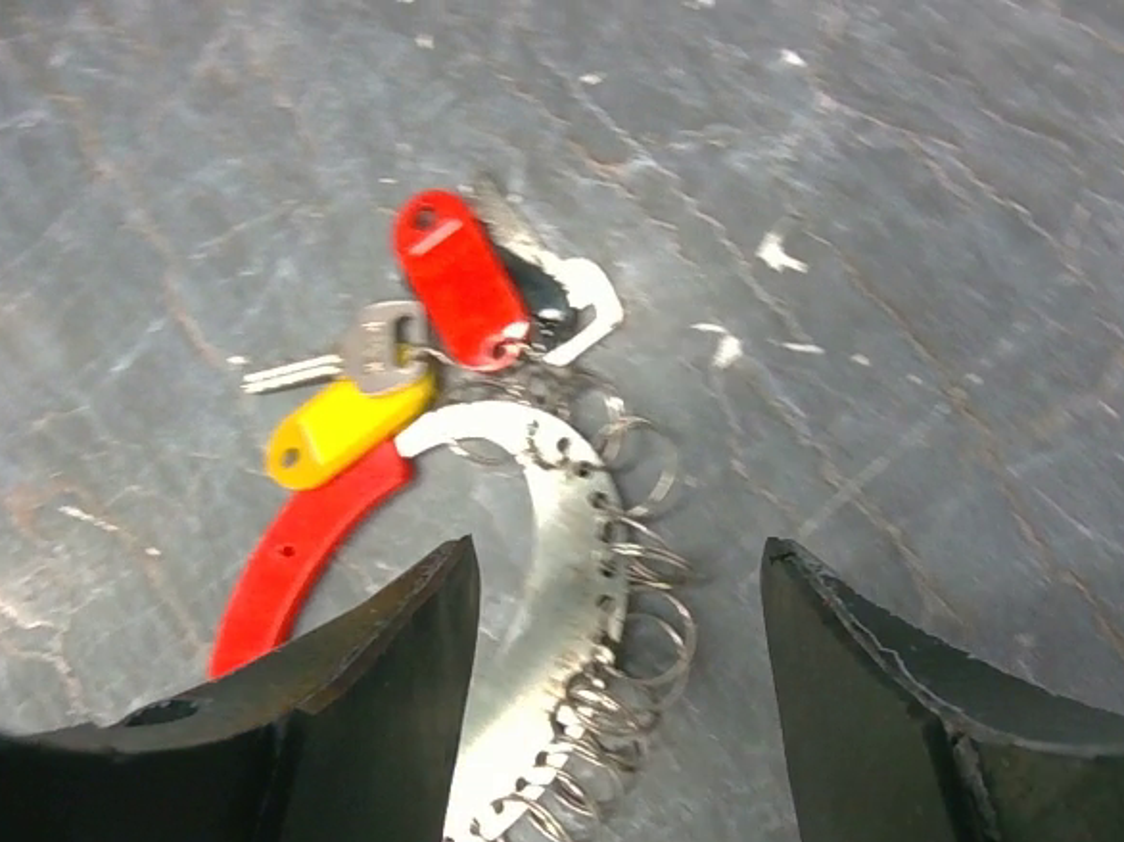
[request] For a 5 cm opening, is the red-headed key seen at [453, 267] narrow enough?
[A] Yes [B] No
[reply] [A]
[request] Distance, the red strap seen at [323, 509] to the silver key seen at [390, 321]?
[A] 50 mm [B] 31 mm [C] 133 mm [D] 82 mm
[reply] [A]
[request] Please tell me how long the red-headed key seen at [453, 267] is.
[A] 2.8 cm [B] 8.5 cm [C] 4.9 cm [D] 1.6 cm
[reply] [C]
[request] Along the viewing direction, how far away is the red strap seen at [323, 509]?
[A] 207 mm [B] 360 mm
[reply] [A]
